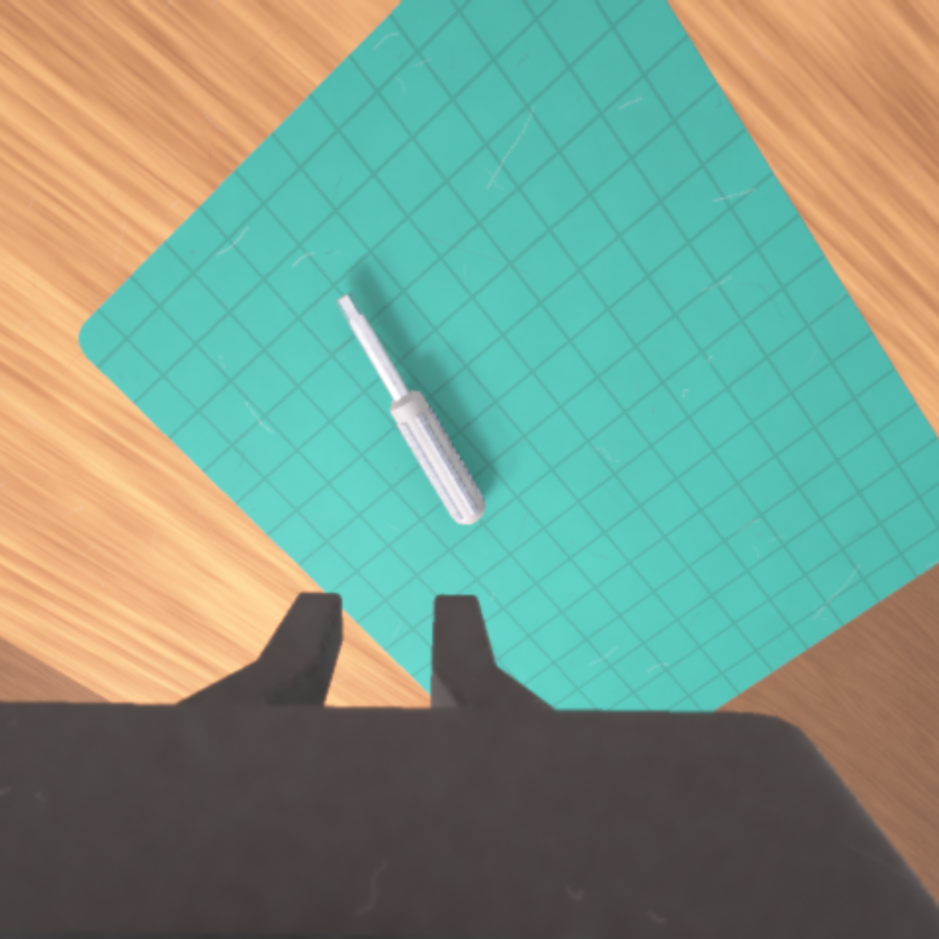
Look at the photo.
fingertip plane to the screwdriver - 15.6 centimeters
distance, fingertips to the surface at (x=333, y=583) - 19.6 centimeters
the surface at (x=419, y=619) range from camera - 30.8 centimeters
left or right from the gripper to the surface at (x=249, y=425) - left
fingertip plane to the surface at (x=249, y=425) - 17.1 centimeters
